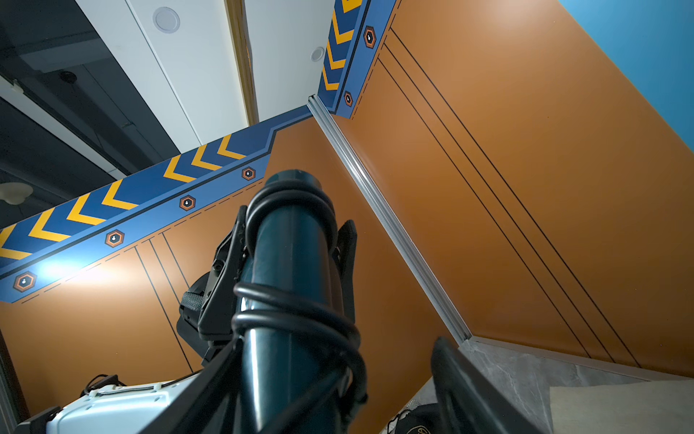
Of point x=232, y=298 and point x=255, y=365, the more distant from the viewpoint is point x=232, y=298.
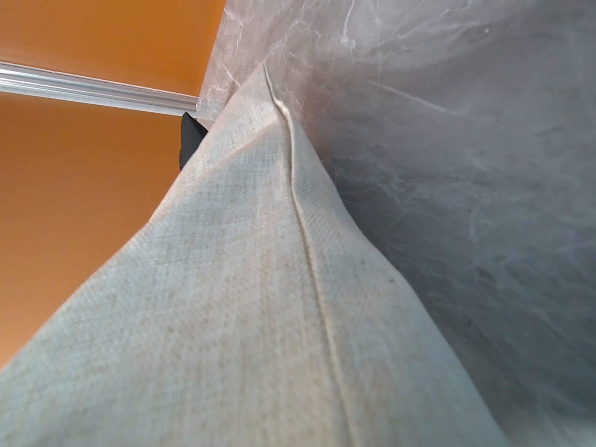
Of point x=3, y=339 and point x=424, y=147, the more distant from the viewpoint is point x=3, y=339.
